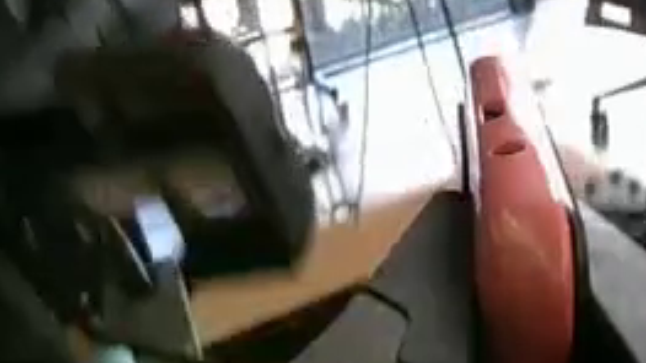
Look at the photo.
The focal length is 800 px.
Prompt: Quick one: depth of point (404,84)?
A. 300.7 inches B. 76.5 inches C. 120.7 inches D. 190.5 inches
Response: C

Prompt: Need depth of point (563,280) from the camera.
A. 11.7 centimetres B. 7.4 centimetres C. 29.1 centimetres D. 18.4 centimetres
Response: B

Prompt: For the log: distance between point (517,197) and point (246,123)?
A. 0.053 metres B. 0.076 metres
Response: B

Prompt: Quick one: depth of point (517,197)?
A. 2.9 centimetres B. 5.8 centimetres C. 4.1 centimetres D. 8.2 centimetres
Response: D

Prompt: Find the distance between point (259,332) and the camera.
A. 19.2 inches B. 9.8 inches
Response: A

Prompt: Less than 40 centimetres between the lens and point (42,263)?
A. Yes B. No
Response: A

